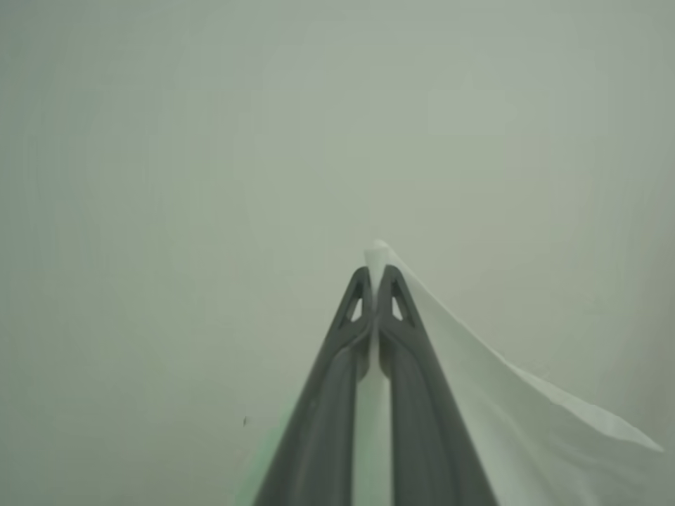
- What depth would a depth sensor at the camera report for the surface at 493,124?
- 422 mm.
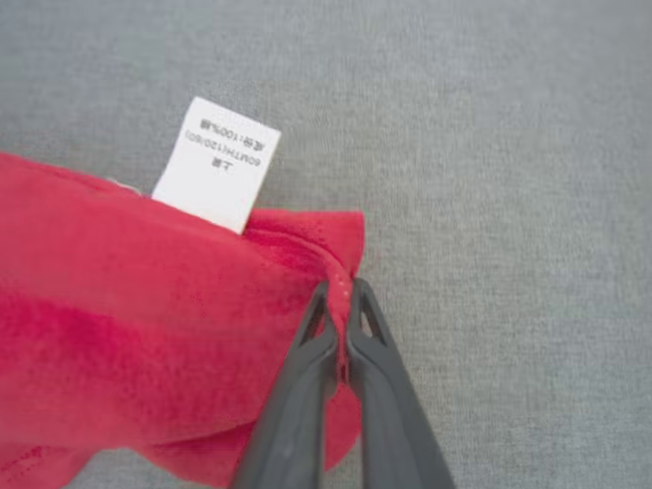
- What depth would a depth sensor at the camera report for the surface at 615,147?
- 180 mm.
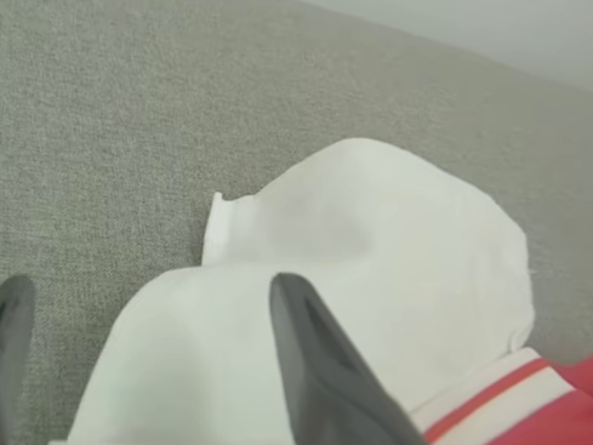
- What depth would a depth sensor at the camera report for the surface at 137,28?
- 261 mm.
